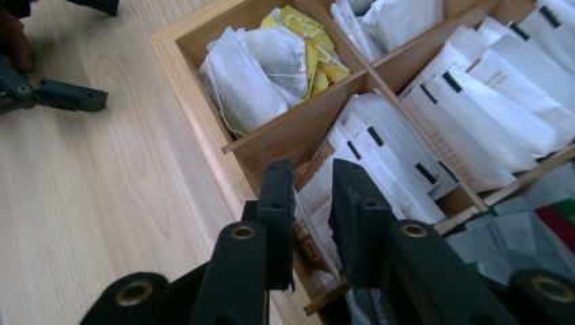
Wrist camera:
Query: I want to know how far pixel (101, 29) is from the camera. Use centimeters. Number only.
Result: 26.6
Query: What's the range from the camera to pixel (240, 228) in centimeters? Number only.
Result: 7.1
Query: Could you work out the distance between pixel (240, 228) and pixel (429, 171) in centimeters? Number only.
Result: 8.1
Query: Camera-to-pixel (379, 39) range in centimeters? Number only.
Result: 15.5
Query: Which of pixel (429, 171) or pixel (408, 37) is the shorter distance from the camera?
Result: pixel (429, 171)
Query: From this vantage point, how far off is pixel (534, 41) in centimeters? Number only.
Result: 12.3
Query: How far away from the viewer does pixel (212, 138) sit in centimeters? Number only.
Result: 12.8
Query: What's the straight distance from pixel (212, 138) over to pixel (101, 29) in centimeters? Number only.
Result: 22.4
